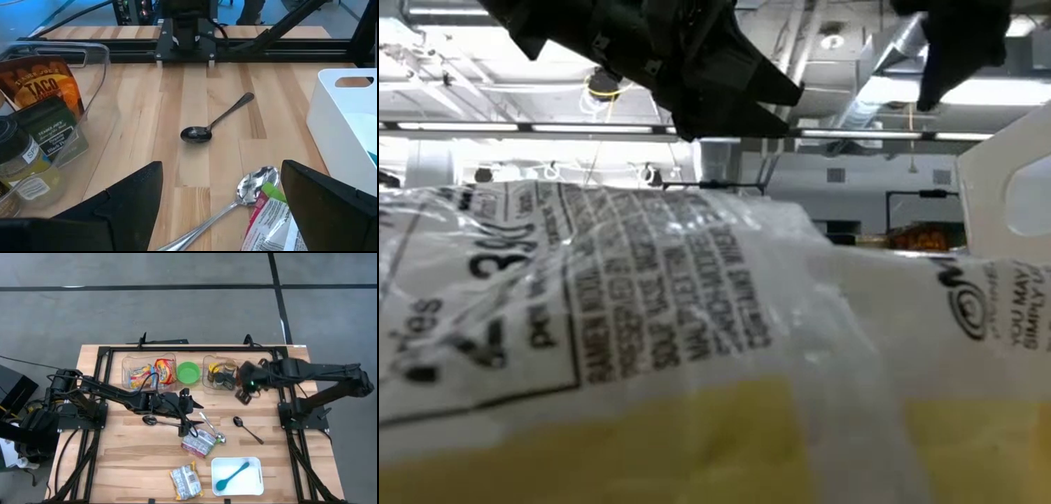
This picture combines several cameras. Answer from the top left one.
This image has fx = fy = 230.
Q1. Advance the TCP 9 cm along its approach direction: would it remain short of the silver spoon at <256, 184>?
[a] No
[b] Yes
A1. [b] Yes

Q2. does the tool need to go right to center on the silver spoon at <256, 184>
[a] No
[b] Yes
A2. [b] Yes

